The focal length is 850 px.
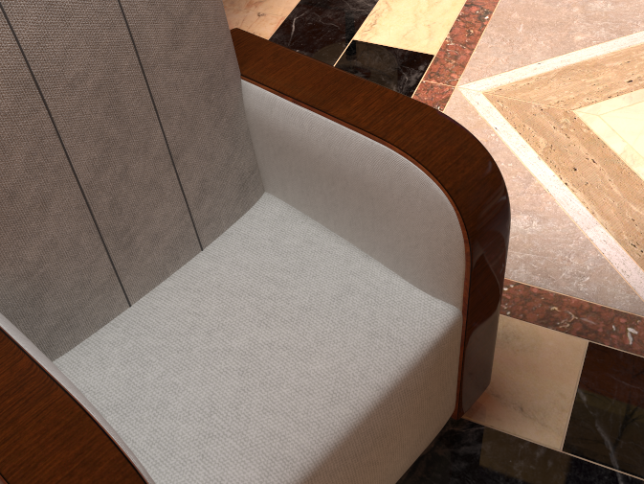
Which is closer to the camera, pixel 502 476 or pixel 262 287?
pixel 262 287

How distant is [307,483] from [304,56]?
643 millimetres

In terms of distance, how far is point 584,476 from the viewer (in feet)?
4.82

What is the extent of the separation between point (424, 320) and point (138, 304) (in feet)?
1.40

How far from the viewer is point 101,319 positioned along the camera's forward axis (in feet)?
4.12

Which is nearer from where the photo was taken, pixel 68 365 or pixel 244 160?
pixel 68 365

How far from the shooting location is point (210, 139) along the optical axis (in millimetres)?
1280

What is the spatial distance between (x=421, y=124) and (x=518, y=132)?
3.10ft

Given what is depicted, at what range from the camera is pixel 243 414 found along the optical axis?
1138 mm

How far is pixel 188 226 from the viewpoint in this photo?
4.30 feet

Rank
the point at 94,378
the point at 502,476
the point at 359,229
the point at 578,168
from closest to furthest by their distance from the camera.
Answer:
the point at 94,378 < the point at 359,229 < the point at 502,476 < the point at 578,168

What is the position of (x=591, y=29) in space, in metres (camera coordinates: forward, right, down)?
(2.33, 0.75, -0.59)

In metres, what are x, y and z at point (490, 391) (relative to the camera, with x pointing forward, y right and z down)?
(1.58, 0.31, 0.27)

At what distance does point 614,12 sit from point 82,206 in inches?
70.7

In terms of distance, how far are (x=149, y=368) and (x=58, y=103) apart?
388 mm

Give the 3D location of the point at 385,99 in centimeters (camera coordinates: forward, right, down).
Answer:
(123, 9, -21)

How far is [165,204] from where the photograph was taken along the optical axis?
126 cm

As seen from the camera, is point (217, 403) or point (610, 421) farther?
point (610, 421)

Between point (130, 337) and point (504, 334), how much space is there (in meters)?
0.76

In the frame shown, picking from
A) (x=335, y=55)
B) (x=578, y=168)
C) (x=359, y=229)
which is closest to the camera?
(x=359, y=229)

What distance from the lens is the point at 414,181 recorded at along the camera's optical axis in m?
1.16

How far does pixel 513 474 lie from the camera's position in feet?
4.85

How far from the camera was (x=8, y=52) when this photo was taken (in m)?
0.98
